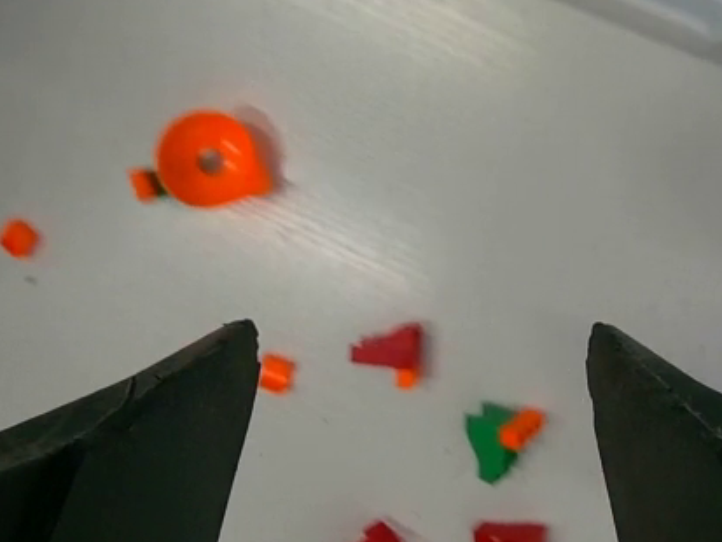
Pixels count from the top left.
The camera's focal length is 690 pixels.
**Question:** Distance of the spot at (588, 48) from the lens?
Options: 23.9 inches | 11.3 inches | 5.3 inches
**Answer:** 11.3 inches

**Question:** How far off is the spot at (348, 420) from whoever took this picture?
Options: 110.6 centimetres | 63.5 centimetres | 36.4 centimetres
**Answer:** 36.4 centimetres

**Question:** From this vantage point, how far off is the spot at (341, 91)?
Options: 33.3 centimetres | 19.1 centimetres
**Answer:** 33.3 centimetres

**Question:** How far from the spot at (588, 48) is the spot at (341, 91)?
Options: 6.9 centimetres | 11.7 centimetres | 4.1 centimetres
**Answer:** 11.7 centimetres

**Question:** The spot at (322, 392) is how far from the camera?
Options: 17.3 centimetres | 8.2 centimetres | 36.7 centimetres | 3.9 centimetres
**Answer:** 36.7 centimetres

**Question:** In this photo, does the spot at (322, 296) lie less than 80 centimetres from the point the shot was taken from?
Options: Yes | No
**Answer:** Yes

